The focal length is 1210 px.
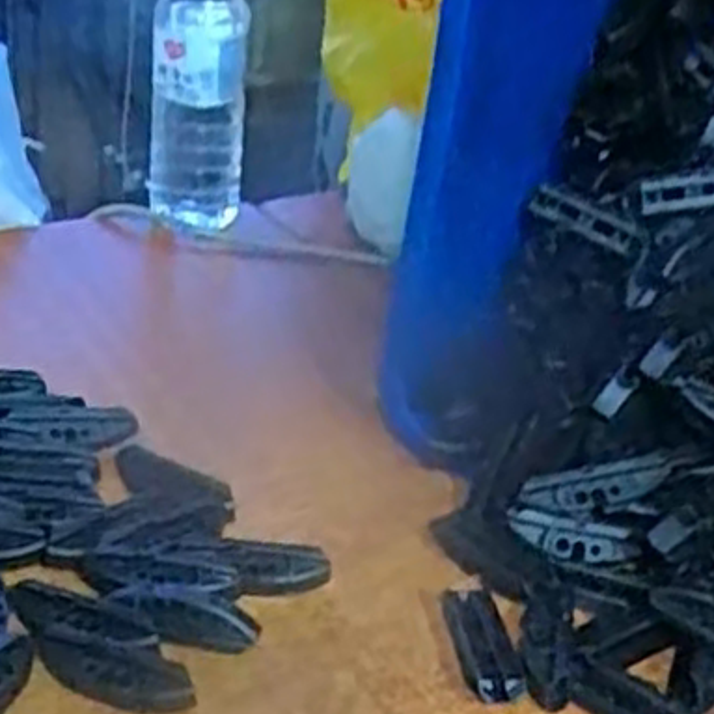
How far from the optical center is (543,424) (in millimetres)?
660

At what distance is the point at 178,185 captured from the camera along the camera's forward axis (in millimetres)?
954

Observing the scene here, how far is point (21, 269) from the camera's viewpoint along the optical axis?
0.894m

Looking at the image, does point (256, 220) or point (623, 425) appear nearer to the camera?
point (623, 425)

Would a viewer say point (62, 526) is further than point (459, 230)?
No

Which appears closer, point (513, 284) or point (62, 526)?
point (62, 526)

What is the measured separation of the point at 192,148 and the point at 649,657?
21.45 inches

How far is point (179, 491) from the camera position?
0.592 metres

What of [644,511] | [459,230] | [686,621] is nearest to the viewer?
[686,621]

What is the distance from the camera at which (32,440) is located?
631mm

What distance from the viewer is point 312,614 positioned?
56.0 cm

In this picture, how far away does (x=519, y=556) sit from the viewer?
588mm

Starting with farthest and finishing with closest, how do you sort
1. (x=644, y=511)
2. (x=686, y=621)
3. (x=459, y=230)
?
(x=459, y=230) > (x=644, y=511) > (x=686, y=621)

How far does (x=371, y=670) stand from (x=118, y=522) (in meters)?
0.140

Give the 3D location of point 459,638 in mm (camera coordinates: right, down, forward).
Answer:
(45, 124, 533)

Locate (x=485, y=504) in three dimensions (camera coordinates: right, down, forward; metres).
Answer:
(0.066, 0.077, 0.633)

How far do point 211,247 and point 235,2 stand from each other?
182 millimetres

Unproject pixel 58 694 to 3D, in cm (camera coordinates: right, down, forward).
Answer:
(-12.4, 14.1, 48.6)

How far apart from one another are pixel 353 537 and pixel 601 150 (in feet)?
0.930

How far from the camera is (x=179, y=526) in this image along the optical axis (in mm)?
568

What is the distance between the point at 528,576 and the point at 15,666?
245 mm

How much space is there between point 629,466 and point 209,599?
0.216 m

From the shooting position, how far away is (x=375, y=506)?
0.650 meters
